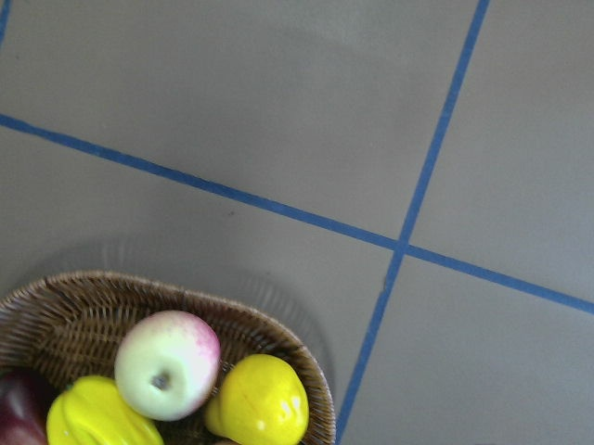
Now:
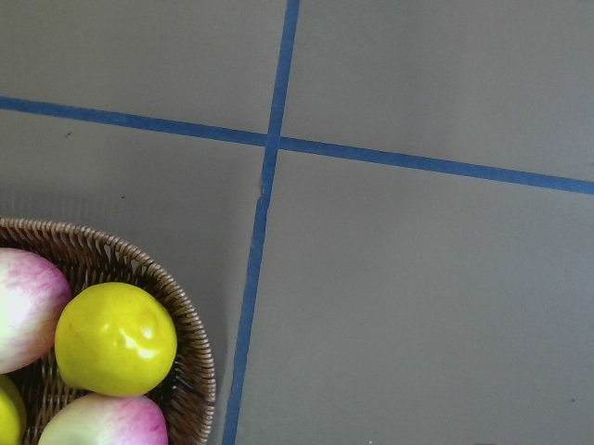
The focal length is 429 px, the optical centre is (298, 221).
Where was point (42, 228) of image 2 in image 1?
[218, 303]
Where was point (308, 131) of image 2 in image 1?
[431, 243]
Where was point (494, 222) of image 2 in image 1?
[566, 342]
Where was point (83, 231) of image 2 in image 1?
[252, 311]
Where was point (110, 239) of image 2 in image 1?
[272, 321]
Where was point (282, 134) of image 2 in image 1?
[410, 243]
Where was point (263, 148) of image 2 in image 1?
[391, 251]
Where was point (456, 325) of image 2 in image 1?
[521, 420]
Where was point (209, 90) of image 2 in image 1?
[355, 195]
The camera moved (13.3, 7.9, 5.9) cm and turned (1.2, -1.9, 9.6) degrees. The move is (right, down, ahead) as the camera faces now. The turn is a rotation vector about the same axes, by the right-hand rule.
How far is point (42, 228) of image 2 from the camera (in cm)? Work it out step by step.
In image 1: (218, 303)
Lens distortion: small
Corrected for the turn = (218, 303) rotated by (-1.2, 1.9, -9.6) degrees = (248, 323)
Disparity in x = 248 - 42 = 206 px
Pixels from centre = 248 - 298 = -50 px
Depth = (focal length * move right - pixels from centre * move ahead) / disparity = (429 * 13.3 - (-50) * 5.9) / 206 = (5705.7 - (-295)) / 206 = 6000.7 / 206 = 29.1 cm
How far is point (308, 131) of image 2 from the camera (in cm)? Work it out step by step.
In image 1: (431, 243)
Lens distortion: small
Corrected for the turn = (431, 243) rotated by (-1.2, 1.9, -9.6) degrees = (449, 228)
Disparity in x = 449 - 308 = 141 px
Pixels from centre = 449 - 298 = 151 px
Depth = (focal length * move right - pixels from centre * move ahead) / disparity = (429 * 13.3 - 151 * 5.9) / 141 = (5705.7 - 890.9) / 141 = 4814.8 / 141 = 34.1 cm
